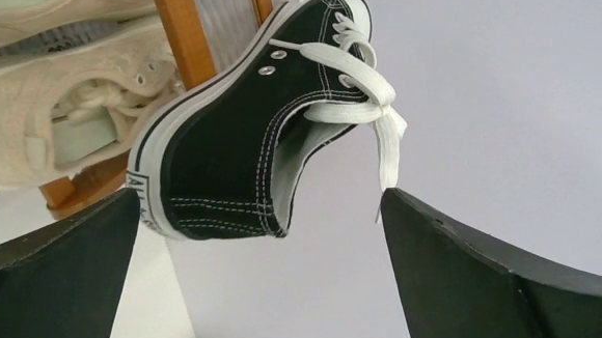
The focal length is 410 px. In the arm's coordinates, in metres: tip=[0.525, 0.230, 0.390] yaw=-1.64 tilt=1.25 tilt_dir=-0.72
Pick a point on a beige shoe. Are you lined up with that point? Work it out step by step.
Beige shoe: pixel (26, 121)
Going straight down, the gripper lands at: (185, 189)
Offset right in the image: about -0.010 m
Offset up in the image: about 0.027 m
Image right, in the arm's axes = (cos(yaw), sin(yaw)) = (cos(-1.64), sin(-1.64)) = (-0.069, -0.998)
Image up, in the arm's axes = (-sin(yaw), cos(yaw)) = (0.998, -0.069)
Move = offset right * image right + offset up * image up = -0.010 * (-0.069, -0.998) + 0.027 * (0.998, -0.069) = (0.028, 0.008) m
New position = tip + move = (0.525, 0.230) + (0.028, 0.008) = (0.553, 0.238) m
Length of the move = sqrt(0.028^2 + 0.008^2) = 0.029 m
Lined up (within 0.02 m)? 0.029 >= 0.02, so no
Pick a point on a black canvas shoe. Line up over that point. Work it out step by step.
Black canvas shoe: pixel (220, 158)
Going straight down, the gripper lands at: (185, 189)
Offset right in the image: about 0.009 m
Offset up in the image: about 0.013 m
Image right, in the arm's axes = (cos(yaw), sin(yaw)) = (cos(-1.64), sin(-1.64)) = (-0.069, -0.998)
Image up, in the arm's axes = (-sin(yaw), cos(yaw)) = (0.998, -0.069)
Move = offset right * image right + offset up * image up = 0.009 * (-0.069, -0.998) + 0.013 * (0.998, -0.069) = (0.012, -0.010) m
New position = tip + move = (0.525, 0.230) + (0.012, -0.010) = (0.537, 0.220) m
Length of the move = sqrt(0.012^2 + (-0.010)^2) = 0.016 m
Lined up already (within 0.02 m)? 0.016 < 0.02, so yes
